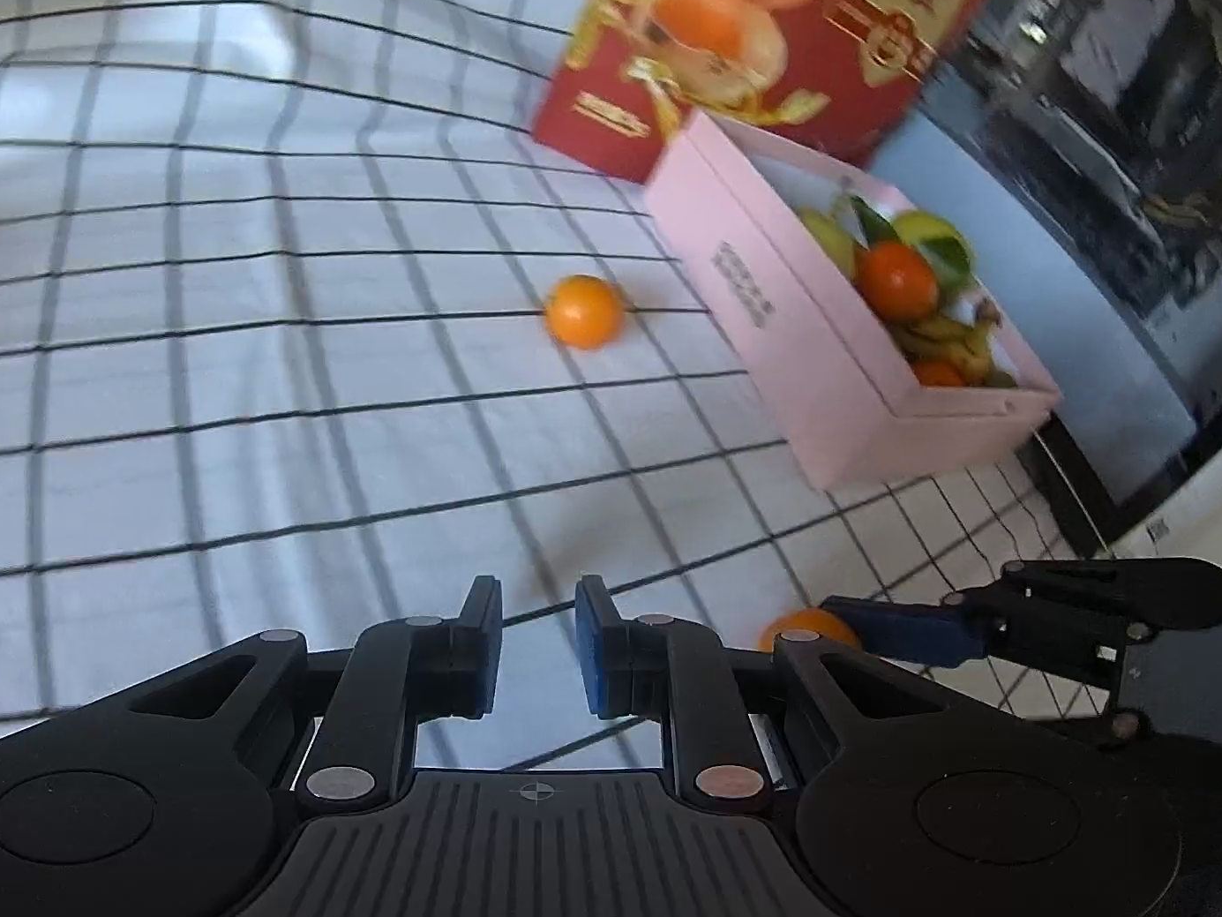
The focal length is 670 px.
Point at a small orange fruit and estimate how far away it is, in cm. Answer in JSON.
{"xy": [583, 304], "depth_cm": 24.3}
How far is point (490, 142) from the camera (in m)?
0.343
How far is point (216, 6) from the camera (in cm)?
21.9
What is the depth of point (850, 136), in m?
0.367
